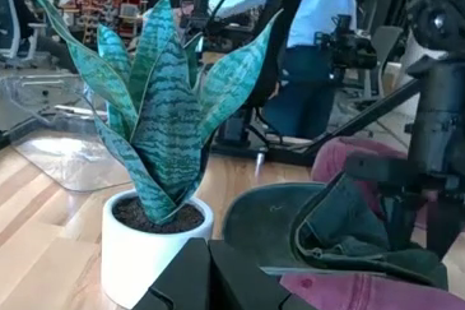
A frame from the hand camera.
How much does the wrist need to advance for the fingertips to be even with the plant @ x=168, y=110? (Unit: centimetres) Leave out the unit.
20.6
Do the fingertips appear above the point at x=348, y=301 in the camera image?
yes
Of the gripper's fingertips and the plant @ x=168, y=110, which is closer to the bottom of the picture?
the gripper's fingertips
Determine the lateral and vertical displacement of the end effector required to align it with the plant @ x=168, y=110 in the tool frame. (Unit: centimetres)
left 1.7, then up 0.7
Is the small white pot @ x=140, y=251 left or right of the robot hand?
left
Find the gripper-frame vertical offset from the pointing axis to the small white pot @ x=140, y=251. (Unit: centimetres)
down 10.8
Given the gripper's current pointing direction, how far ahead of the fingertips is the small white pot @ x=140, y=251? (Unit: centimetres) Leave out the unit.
20.5
